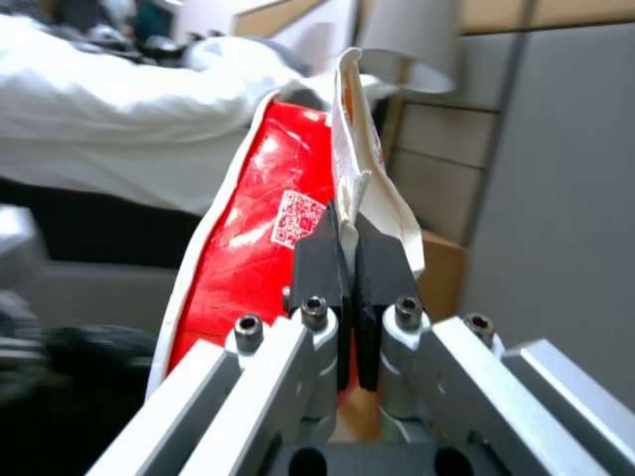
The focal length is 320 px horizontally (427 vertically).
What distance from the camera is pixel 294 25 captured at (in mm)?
1757

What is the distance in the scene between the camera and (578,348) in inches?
28.62

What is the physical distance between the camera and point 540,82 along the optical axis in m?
0.811

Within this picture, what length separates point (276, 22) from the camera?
193.5 cm

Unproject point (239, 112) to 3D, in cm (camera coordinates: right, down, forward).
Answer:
(-21.1, -25.5, 86.5)

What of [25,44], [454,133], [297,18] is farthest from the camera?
[297,18]

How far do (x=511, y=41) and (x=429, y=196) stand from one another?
39.1cm

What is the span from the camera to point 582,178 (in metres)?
0.735

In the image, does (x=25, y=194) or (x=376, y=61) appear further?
(x=376, y=61)

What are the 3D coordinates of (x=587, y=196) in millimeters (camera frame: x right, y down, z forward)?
(619, -72, 727)

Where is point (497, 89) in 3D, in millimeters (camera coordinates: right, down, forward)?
(506, -316, 898)

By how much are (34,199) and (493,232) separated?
112.4 centimetres

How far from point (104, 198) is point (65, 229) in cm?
9.5

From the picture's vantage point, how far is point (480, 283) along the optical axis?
2.989 ft

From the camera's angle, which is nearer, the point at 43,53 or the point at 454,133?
the point at 43,53

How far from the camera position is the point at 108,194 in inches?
29.27

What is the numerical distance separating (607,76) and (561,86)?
0.084 m

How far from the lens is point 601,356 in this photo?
69.4 cm

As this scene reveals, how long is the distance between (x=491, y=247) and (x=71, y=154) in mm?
1045

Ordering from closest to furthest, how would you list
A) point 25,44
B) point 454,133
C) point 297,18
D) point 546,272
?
point 25,44 < point 546,272 < point 454,133 < point 297,18

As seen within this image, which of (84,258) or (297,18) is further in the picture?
(297,18)

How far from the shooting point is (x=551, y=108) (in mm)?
789

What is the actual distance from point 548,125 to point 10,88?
1.168 meters
